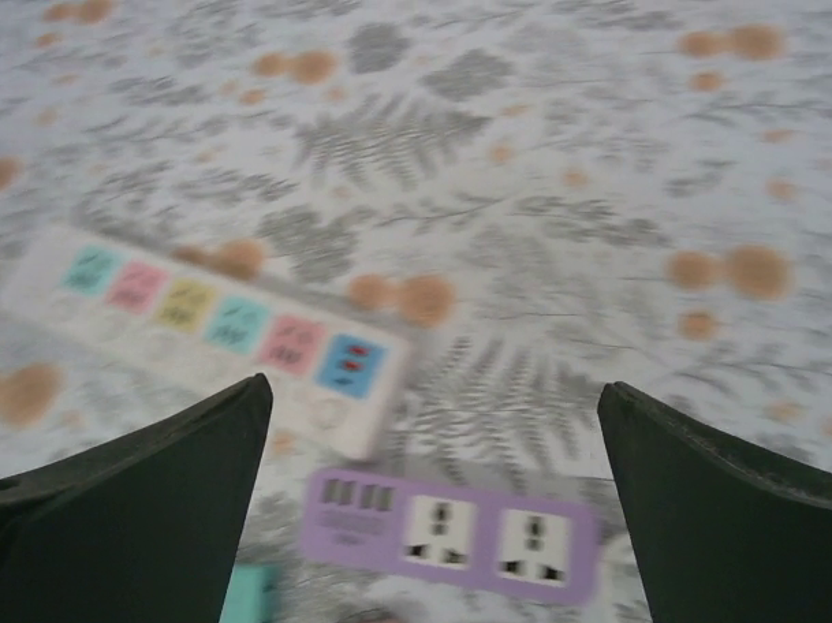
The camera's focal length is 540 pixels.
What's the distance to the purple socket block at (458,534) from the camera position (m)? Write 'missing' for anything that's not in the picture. The camera's distance to the purple socket block at (458,534) comes out to 0.280 m.
